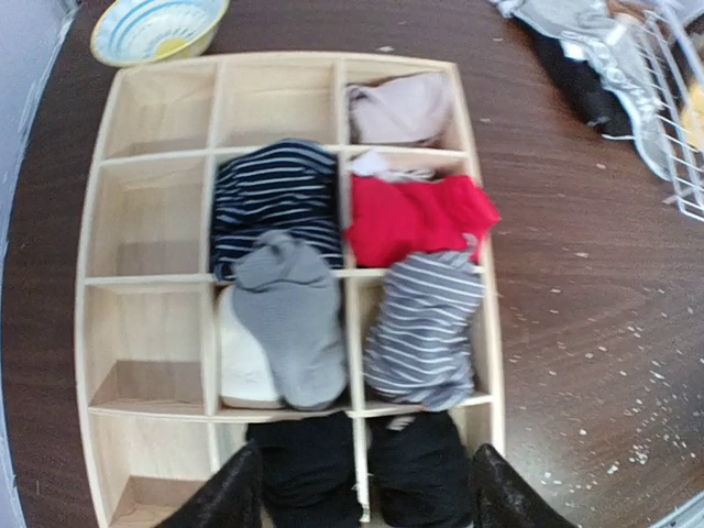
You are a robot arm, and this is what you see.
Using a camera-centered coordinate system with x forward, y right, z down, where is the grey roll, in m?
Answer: (0.189, -0.037, 0.029)
